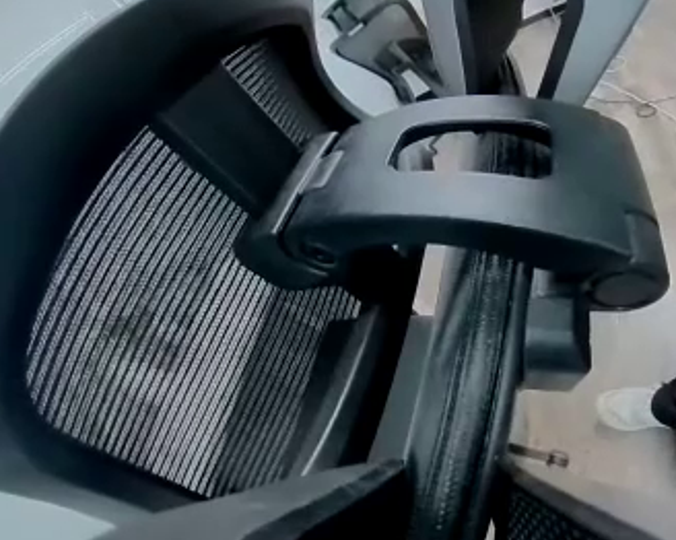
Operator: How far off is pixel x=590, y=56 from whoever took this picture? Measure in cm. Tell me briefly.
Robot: 9.1 cm.
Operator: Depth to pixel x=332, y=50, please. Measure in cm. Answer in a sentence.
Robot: It's about 154.6 cm away.
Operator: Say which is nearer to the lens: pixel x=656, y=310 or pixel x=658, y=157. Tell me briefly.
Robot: Pixel x=656, y=310, it seems.
